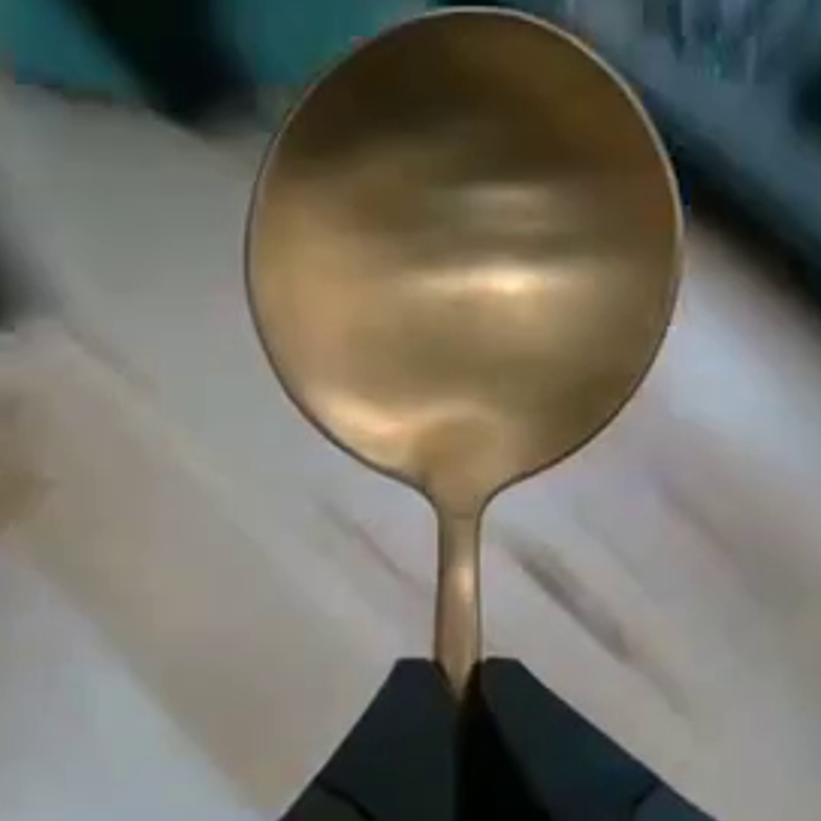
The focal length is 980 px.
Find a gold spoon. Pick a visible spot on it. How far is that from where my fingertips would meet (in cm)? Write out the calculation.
Where the fingertips would meet: pixel (463, 701), depth ≈ 10.9 cm
Gold spoon: pixel (463, 230), depth ≈ 11.1 cm
Forward = object depth - fingertip depth = 11.1 - 10.9 = 0.2 cm
Right of the fingertips ≈ 0.0 cm
Down from the fingertips ≈ -5.3 cm
Total distance = √(forward² + right² + down²) = √(0.2² + 0.0² + (-5.3)²) = 5.3 cm
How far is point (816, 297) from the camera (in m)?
0.29
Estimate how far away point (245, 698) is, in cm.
16.9
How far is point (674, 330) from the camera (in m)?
0.27
